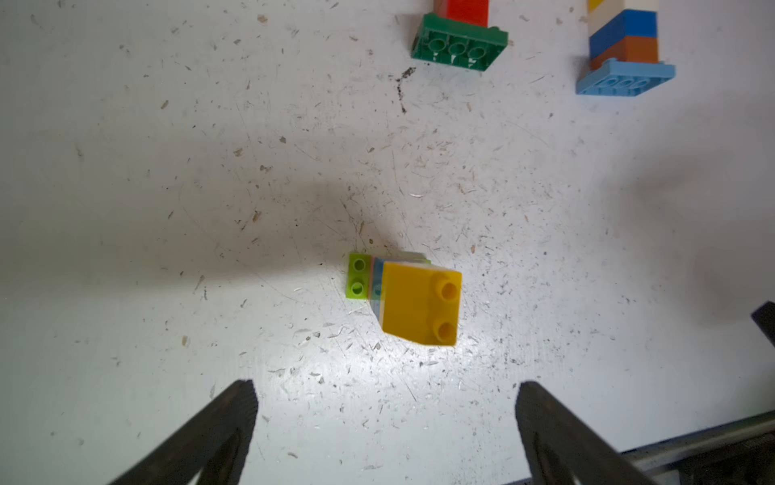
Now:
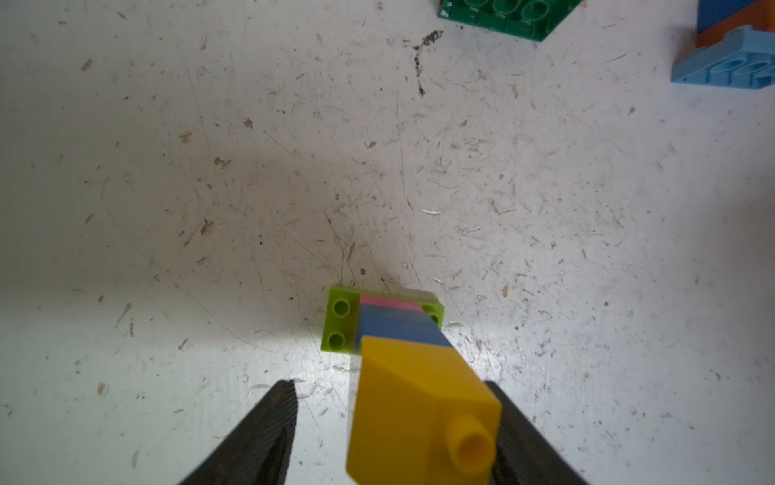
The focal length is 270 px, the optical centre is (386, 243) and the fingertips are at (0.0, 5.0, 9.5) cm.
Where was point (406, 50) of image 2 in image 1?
[391, 82]
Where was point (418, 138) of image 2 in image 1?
[404, 143]
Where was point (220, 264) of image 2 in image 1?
[268, 242]
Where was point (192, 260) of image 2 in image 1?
[247, 240]
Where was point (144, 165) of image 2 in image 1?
[209, 174]
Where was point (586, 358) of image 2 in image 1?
[534, 294]
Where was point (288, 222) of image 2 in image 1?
[315, 209]
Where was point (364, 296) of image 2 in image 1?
[375, 255]
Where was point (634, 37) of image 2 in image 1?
[548, 64]
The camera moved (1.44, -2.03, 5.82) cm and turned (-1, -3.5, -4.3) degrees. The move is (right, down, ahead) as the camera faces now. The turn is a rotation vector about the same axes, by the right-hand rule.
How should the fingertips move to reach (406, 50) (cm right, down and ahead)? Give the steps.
Same point in image 1: (391, 82)
Lens distortion: small, but non-square pixels can throw off triangulation
Depth by eye ≈ 14.8 cm
Right of the camera ≈ 1.1 cm
Down from the camera ≈ -9.9 cm
From the fingertips = (right, down, depth) - fingertips = (1.1, -9.9, 14.8) - (0.0, 5.0, 9.5) = (1.1, -14.9, 5.3) cm
Would the fingertips close on that exact spot? no
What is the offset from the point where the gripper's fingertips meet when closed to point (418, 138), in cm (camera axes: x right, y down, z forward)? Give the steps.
Same point in image 1: (404, 143)
Lens distortion: small, but non-square pixels can throw off triangulation
Depth by eye ≈ 15.1 cm
Right of the camera ≈ 1.8 cm
Down from the camera ≈ -5.5 cm
From the fingertips = (right, down, depth) - fingertips = (1.8, -5.5, 15.1) - (0.0, 5.0, 9.5) = (1.8, -10.5, 5.6) cm
Would the fingertips close on that exact spot? no
